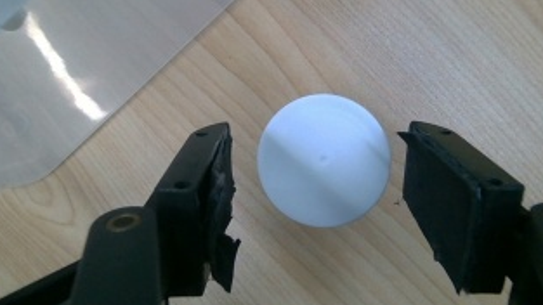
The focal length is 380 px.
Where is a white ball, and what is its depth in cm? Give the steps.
Pixel: (325, 148)
Edge pixels: (257, 160), (389, 160)
Span in the image = 389 - 257 = 132 px
Real span ≈ 3.9 cm
Depth = focal length × real span / span in the image = 380 × 3.9 / 132 = 11.2 cm
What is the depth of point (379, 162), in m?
0.11
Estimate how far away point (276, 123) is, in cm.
11.6
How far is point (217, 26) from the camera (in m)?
0.17
